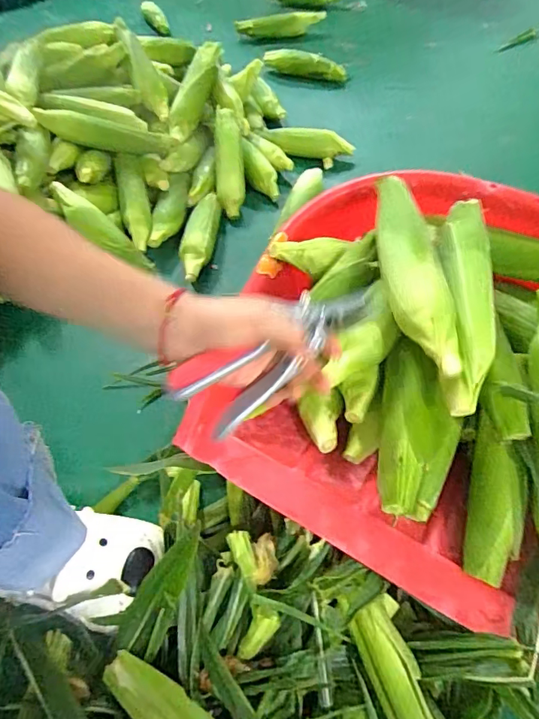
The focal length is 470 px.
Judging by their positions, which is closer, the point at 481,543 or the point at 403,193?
the point at 481,543

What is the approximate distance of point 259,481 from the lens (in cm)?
48.5

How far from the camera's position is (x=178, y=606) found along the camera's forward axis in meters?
0.456

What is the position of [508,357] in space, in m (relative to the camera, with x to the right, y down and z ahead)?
(0.250, -0.002, 0.485)

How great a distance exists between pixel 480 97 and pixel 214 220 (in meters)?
0.729

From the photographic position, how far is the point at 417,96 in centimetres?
114.3

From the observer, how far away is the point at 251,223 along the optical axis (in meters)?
0.930

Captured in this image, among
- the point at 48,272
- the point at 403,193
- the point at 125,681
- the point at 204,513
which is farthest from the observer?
the point at 204,513

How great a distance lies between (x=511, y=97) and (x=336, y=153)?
18.67 inches

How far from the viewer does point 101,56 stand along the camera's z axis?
101.5 cm

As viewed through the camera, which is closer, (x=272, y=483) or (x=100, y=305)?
(x=100, y=305)

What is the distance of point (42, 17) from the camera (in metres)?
1.787

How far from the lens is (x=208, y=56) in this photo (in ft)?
3.245

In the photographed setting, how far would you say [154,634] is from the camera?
17.73 inches

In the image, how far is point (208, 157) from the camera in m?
0.981

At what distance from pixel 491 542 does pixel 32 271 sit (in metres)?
0.469

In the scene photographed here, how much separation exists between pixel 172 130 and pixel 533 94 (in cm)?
88.2

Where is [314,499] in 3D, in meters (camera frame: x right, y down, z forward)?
(0.047, 0.144, 0.479)

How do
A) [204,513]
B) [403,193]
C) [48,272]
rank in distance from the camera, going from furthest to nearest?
[204,513], [403,193], [48,272]

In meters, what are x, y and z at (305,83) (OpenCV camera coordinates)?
(0.097, -0.749, 1.262)

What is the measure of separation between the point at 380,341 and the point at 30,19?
2165 mm

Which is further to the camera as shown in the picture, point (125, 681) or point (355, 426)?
point (355, 426)

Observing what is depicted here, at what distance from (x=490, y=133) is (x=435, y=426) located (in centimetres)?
90.1
